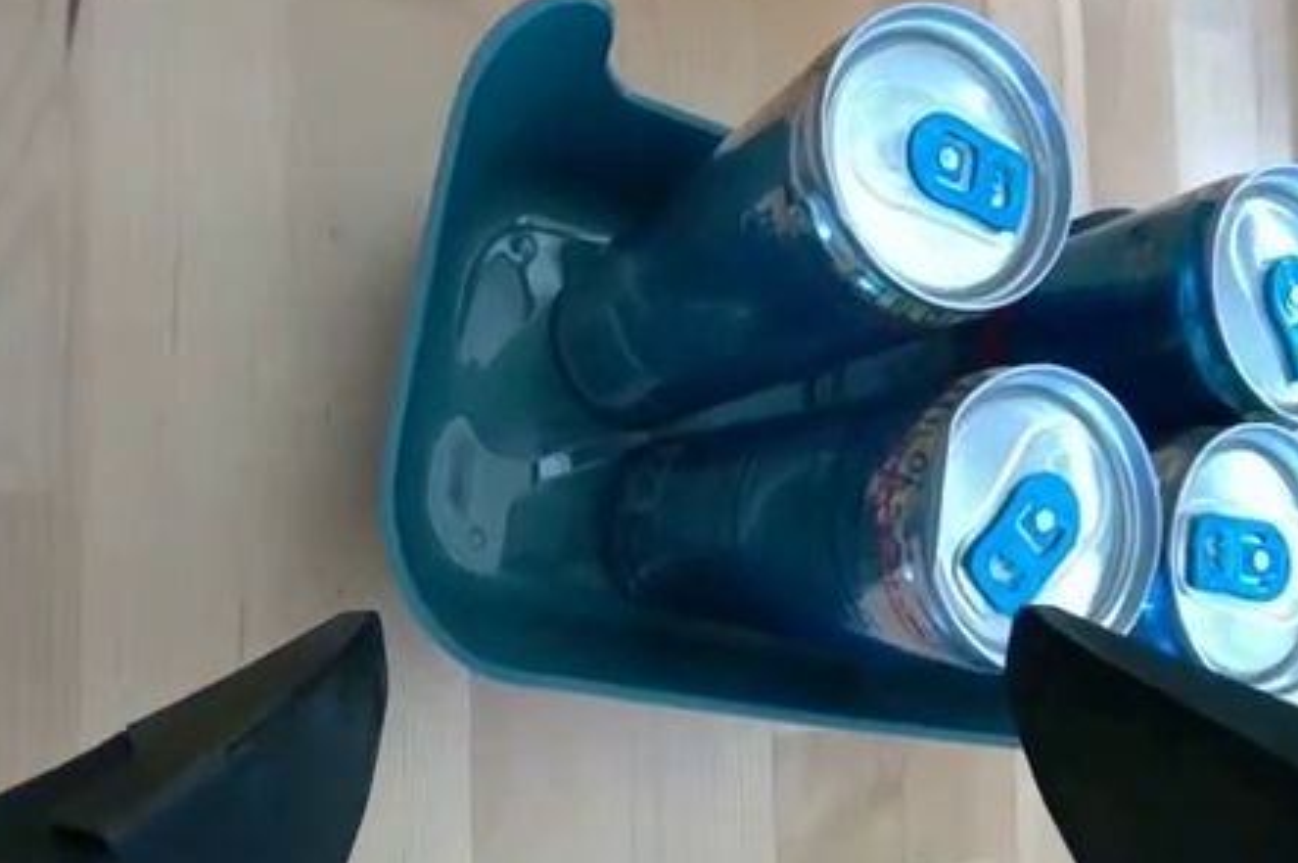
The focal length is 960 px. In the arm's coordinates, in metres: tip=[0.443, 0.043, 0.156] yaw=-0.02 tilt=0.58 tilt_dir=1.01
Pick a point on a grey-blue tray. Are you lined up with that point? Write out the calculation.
Grey-blue tray: pixel (450, 538)
Where the gripper would land: (525, 647)
Error right in the image ≈ -0.007 m
Error up in the image ≈ 0.028 m
Image right, in the arm's axes = (cos(yaw), sin(yaw)) = (cos(-0.02), sin(-0.02)) = (1.000, -0.020)
Image up, in the arm's axes = (-sin(yaw), cos(yaw)) = (0.020, 1.000)
Move = error right × image right + error up × image up = -0.007 × (1.000, -0.020) + 0.028 × (0.020, 1.000) = (-0.006, 0.028) m
New position = tip + move = (0.443, 0.043) + (-0.006, 0.028) = (0.437, 0.071) m
Distance to move = √((-0.006)² + 0.028²) = 0.029 m
Lined up (within 0.02 m)? 0.029 ≥ 0.02, so no
